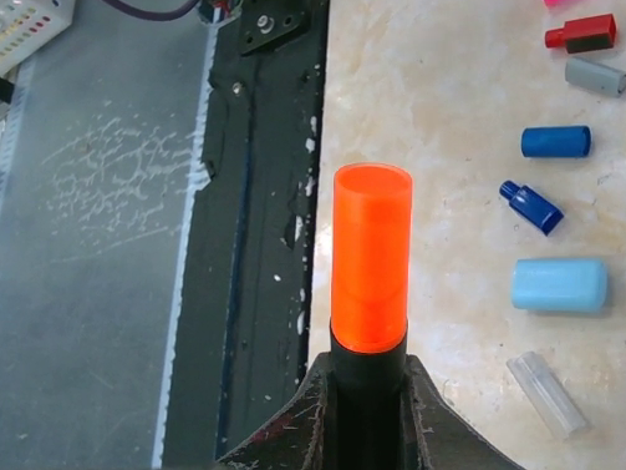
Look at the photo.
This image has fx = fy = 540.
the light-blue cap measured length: 4.0 centimetres.
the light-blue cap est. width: 2.4 centimetres.
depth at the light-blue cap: 23.9 centimetres.
